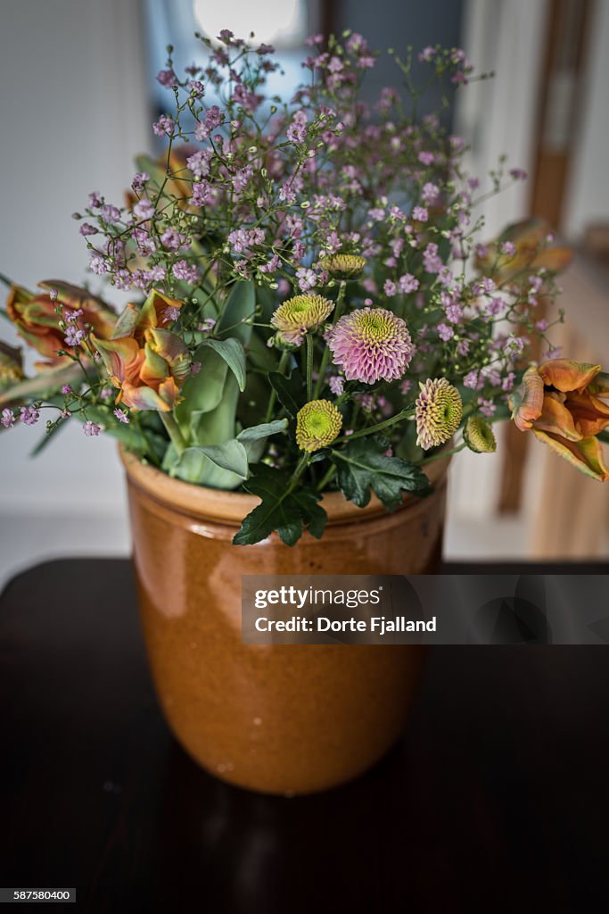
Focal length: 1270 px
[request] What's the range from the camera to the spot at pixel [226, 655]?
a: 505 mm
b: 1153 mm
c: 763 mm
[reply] c
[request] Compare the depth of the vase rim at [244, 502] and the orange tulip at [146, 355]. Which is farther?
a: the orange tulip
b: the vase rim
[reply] b
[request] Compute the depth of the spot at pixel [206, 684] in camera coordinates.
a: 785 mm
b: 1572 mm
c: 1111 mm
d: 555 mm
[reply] a
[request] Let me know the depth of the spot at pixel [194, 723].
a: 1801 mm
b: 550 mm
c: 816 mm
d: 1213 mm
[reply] c
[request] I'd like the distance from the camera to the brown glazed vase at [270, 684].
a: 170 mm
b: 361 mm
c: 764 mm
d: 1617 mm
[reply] c
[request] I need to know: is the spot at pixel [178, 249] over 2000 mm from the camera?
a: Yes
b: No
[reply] b
